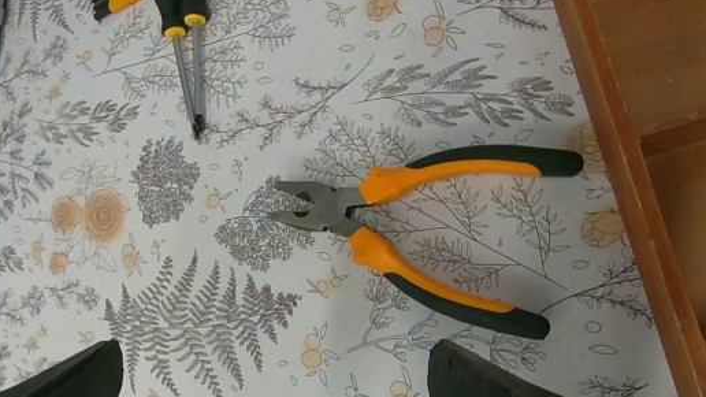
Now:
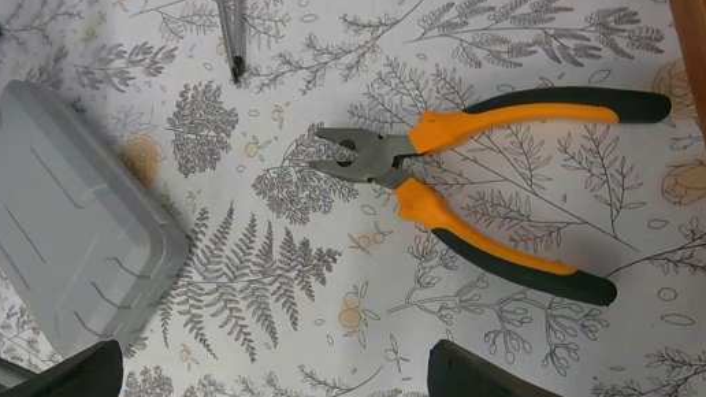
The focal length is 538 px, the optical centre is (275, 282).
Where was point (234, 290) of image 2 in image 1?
[200, 335]
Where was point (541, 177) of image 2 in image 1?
[478, 224]
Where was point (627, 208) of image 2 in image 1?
[554, 251]
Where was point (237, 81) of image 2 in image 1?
[198, 137]
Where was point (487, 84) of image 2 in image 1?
[427, 141]
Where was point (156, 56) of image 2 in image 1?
[120, 113]
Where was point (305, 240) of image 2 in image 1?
[267, 285]
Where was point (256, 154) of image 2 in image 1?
[218, 204]
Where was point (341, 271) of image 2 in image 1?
[301, 314]
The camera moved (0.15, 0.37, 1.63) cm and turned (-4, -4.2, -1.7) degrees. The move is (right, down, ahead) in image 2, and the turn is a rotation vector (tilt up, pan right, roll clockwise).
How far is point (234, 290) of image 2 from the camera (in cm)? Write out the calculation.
In image 1: (200, 335)
Lens distortion: small
With the camera's turn undone = (200, 335) rotated by (4, 4.2, 1.7) degrees = (239, 295)
Shift in x = 239 - 234 = 5 px, too small to triangulate
Estimated depth ≈ 34.3 cm
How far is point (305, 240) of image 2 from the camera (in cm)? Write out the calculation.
In image 1: (267, 285)
Lens distortion: small
With the camera's turn undone = (267, 285) rotated by (4, 4.2, 1.7) degrees = (307, 248)
Shift in y = 248 - 240 = 8 px, too small to triangulate
Estimated depth ≈ 31.6 cm
